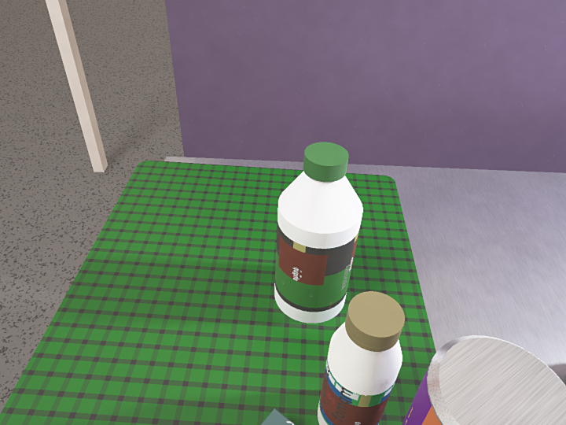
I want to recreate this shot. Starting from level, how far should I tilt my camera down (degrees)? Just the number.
40
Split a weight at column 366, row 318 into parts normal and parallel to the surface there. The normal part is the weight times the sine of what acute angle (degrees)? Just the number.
90
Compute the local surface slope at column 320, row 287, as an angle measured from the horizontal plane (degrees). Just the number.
90
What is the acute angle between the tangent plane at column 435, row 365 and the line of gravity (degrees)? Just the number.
45
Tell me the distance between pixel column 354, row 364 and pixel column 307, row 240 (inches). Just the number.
3.8
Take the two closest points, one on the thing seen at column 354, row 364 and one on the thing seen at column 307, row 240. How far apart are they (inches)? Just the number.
2.3
